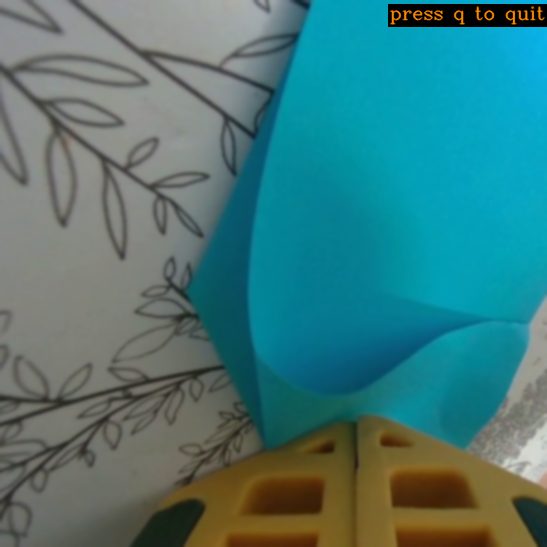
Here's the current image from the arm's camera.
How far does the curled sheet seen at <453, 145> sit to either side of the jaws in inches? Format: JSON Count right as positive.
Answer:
{"right_in": 0.6}
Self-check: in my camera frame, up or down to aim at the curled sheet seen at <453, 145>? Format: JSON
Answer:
{"result": "up"}
